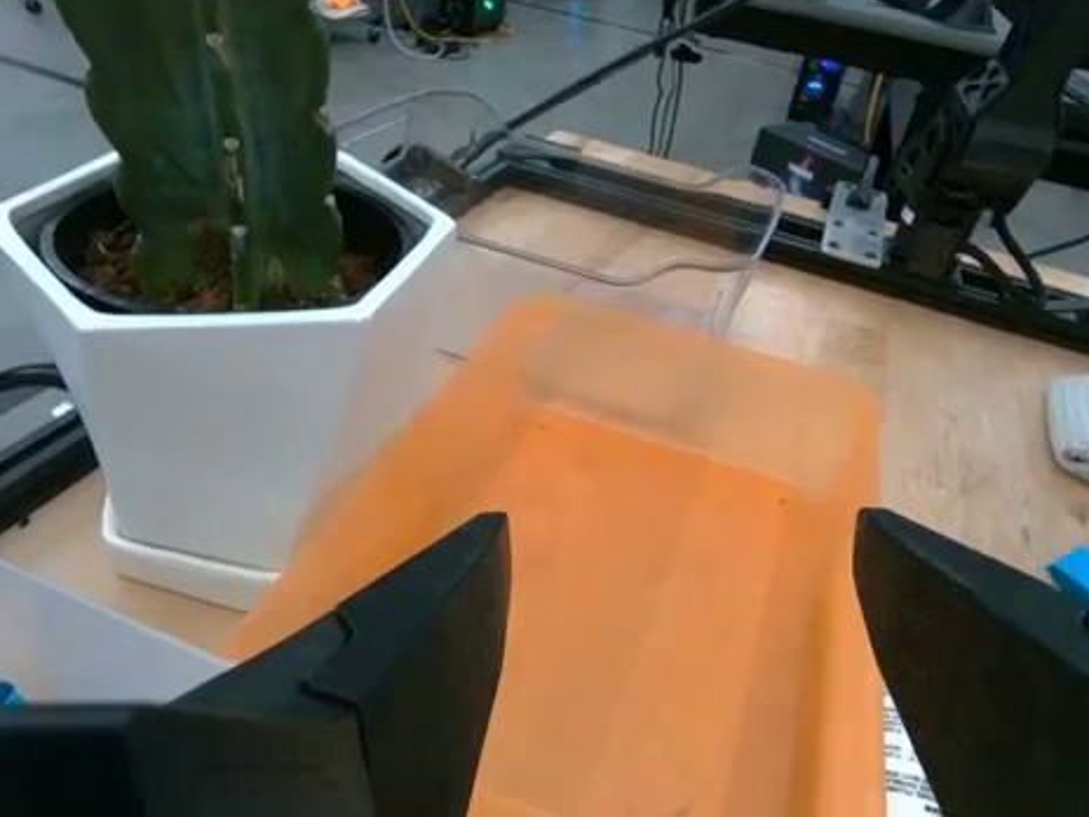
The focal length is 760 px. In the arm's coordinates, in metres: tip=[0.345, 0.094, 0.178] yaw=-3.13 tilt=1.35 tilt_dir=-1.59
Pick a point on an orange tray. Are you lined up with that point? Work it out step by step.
Orange tray: pixel (648, 489)
Going straight down, the gripper lands: below the picture
Offset right in the picture ~ 0.036 m
Offset up in the picture ~ 0.219 m
Picture right, in the arm's axes = (cos(yaw), sin(yaw)) = (cos(-3.13), sin(-3.13)) = (-1.000, -0.012)
Picture up, in the arm's axes = (-sin(yaw), cos(yaw)) = (0.012, -1.000)
Move = offset right * picture right + offset up * picture up = 0.036 * (-1.000, -0.012) + 0.219 * (0.012, -1.000) = (-0.033, -0.219) m
Goal = tip + move = (0.345, 0.094) + (-0.033, -0.219) = (0.312, -0.125) m
Length of the move = sqrt((-0.033)**2 + (-0.219)**2) = 0.221 m
Lined up (within 0.02 m)? 0.221 >= 0.02, so no
